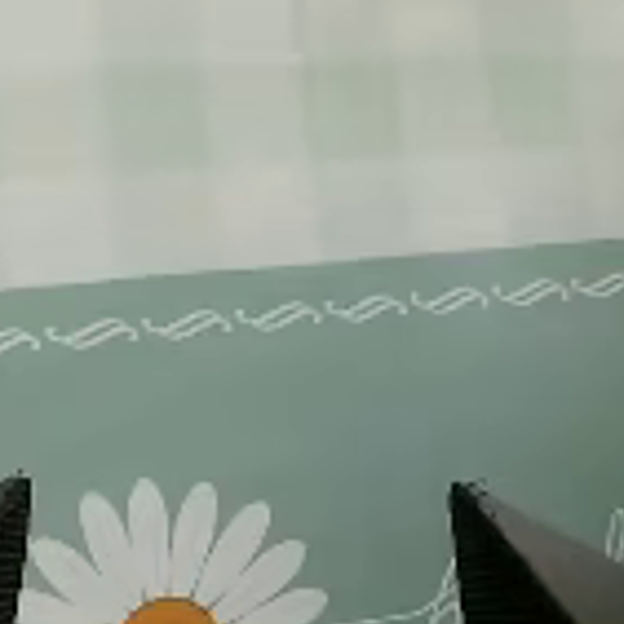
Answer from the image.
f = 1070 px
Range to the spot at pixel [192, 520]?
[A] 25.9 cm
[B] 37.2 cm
[B] 37.2 cm
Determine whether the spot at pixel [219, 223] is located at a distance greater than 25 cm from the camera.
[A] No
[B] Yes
[B] Yes
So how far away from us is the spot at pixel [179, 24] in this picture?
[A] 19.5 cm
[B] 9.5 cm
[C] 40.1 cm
[C] 40.1 cm
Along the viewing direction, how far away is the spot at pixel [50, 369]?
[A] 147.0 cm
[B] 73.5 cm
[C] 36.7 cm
[C] 36.7 cm
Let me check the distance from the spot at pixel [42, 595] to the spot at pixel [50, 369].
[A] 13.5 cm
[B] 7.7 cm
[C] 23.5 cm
[B] 7.7 cm
